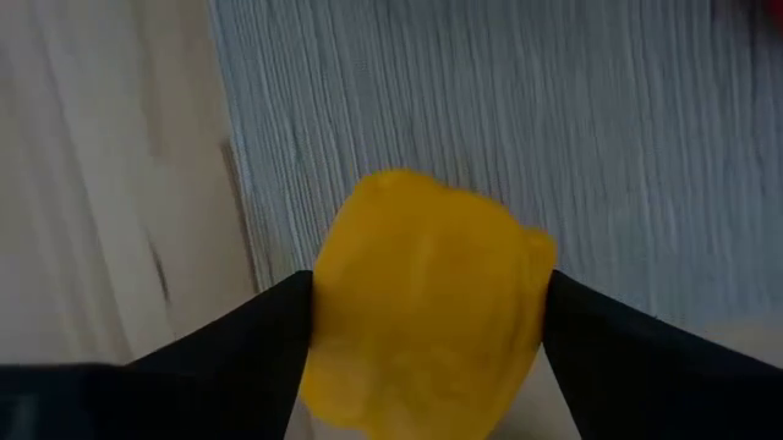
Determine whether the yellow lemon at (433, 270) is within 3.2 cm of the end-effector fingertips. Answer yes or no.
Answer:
Yes.
